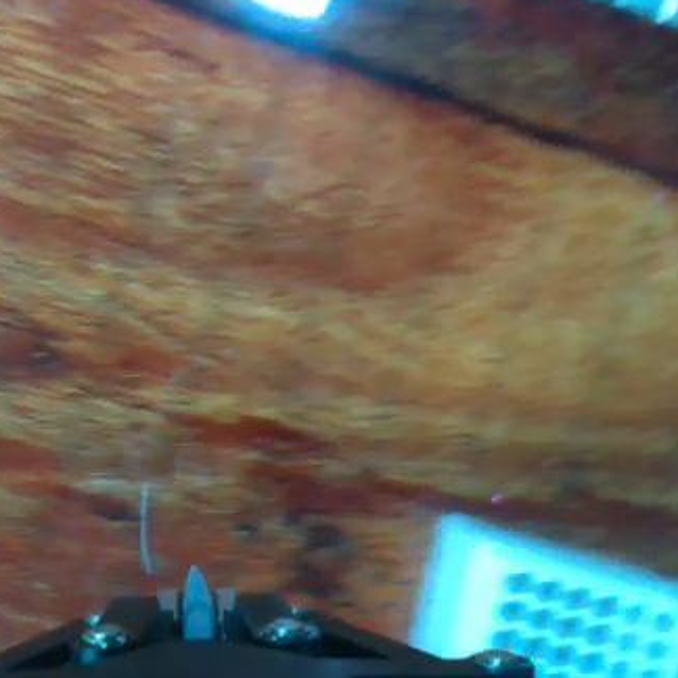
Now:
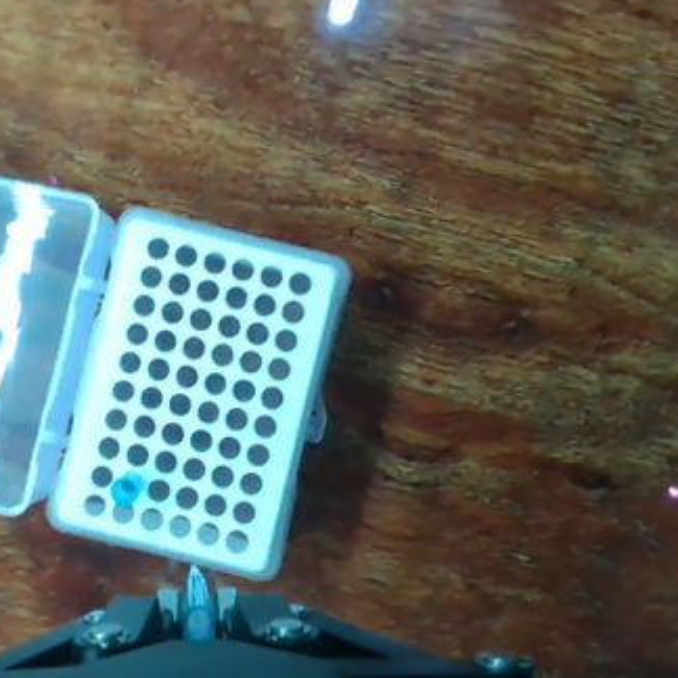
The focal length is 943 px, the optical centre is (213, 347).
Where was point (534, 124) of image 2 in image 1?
[69, 157]
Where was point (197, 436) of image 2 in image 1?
out of view
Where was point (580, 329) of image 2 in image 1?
[107, 363]
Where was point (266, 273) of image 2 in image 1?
out of view
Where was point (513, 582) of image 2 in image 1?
[33, 610]
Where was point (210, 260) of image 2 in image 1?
out of view
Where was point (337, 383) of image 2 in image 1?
out of view
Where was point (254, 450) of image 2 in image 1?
out of view
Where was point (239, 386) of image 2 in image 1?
out of view
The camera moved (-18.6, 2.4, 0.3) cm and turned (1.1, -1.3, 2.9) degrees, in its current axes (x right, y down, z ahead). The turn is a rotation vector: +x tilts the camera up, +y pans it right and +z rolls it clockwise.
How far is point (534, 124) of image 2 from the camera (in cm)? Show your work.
Same point in image 1: (69, 157)
Lens distortion: small
Without the rotation = (69, 157) rotated by (-1.1, 1.3, -2.9) degrees = (82, 183)
Disparity in x = 82 - 534 = -452 px
Pixels from centre = 82 - 213 = -131 px
Depth = (focal length · move right - pixels from centre · move ahead) / disparity = (943 · (-18.6) - (-131) · 0.3) / (-452) = (-17539.8 - (-39.3)) / (-452) = -17500.5 / (-452) = 38.7 cm
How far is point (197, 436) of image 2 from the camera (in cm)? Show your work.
Same point in image 1: out of view, so can't triangulate
Depth ≈ 33.6 cm
